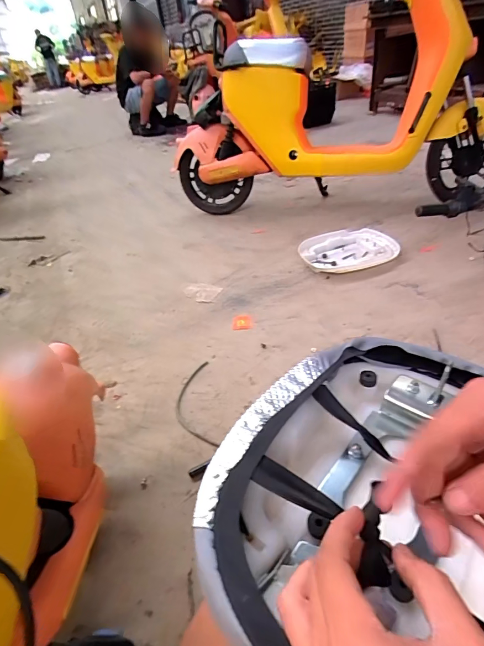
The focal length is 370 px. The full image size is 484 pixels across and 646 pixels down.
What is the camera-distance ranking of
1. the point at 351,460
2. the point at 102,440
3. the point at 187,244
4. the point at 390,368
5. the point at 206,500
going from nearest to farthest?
the point at 206,500 → the point at 351,460 → the point at 390,368 → the point at 102,440 → the point at 187,244

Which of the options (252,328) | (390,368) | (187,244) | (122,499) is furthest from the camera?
(187,244)

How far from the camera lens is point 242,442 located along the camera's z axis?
0.320 metres

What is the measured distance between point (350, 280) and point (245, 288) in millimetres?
367

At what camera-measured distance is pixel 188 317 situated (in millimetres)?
1225

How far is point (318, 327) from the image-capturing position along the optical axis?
1.103 meters

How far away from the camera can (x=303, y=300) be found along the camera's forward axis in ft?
4.031

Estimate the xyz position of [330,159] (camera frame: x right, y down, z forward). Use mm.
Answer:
(385, -712, 1613)

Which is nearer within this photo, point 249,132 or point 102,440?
point 102,440

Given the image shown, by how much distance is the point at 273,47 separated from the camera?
151.1 centimetres

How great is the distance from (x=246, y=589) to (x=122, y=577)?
20.98 inches

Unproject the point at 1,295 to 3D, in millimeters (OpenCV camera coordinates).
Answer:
(-975, -111, 1498)

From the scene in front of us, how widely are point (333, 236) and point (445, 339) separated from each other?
64.3cm

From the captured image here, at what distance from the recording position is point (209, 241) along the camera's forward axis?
5.430ft

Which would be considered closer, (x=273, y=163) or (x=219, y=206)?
(x=273, y=163)

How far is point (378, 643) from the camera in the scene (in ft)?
0.503

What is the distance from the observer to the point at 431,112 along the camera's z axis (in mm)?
1488

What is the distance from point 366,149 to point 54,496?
1.677 meters

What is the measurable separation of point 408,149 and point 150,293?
121.9cm

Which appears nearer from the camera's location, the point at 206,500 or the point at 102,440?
the point at 206,500

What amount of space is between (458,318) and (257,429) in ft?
3.185

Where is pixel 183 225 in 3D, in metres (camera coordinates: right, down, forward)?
(-0.292, -0.481, 1.833)

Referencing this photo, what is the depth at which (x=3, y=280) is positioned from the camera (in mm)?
1585
